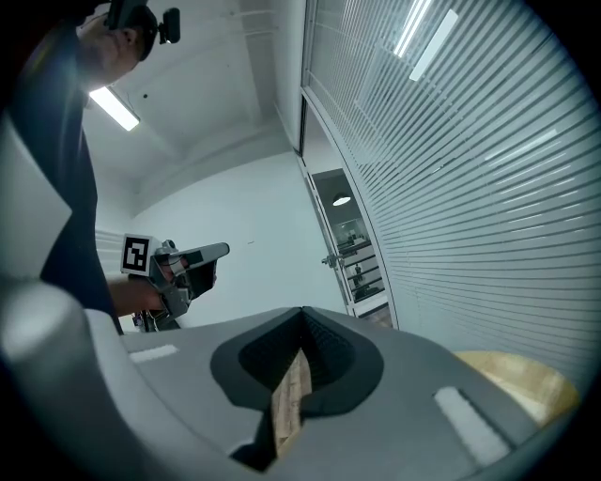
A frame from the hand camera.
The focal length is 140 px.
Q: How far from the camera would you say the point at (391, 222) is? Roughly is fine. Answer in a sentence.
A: The depth of the point at (391, 222) is 0.57 m.
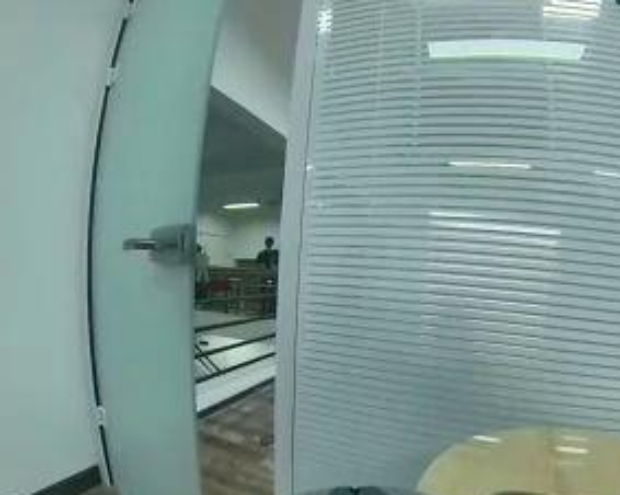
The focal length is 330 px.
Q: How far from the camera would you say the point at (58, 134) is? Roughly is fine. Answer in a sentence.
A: The depth of the point at (58, 134) is 1.10 m.
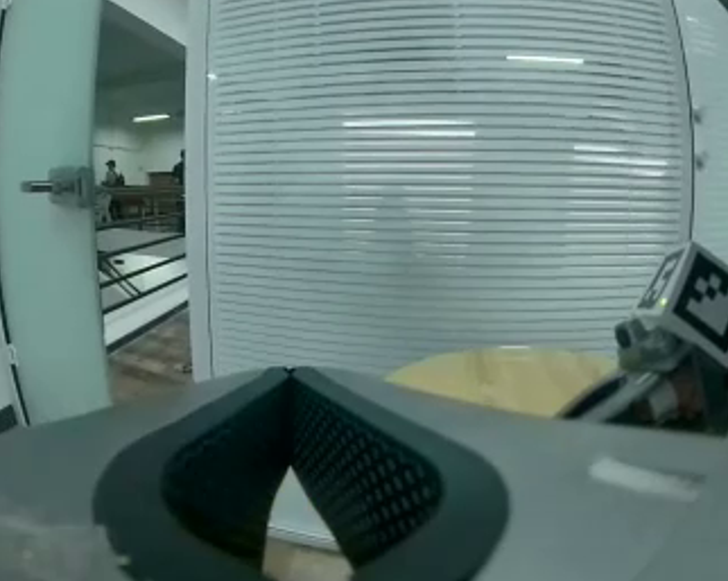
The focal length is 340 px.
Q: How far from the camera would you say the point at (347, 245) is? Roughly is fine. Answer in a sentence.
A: The depth of the point at (347, 245) is 0.70 m.
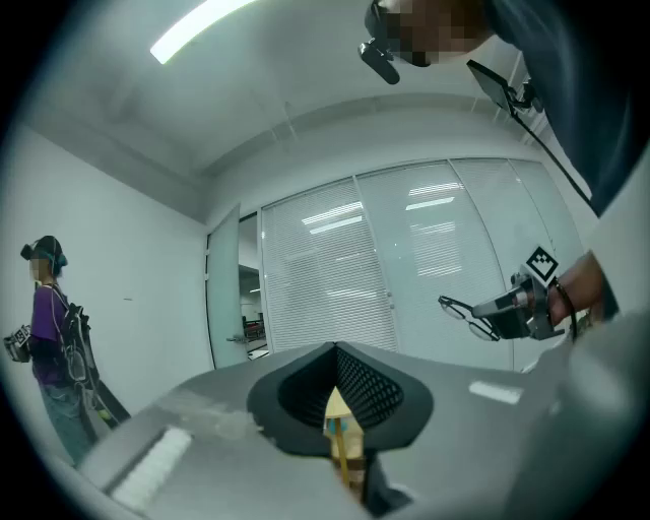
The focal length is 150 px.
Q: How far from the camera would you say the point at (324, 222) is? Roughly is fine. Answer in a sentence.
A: The depth of the point at (324, 222) is 1.42 m.
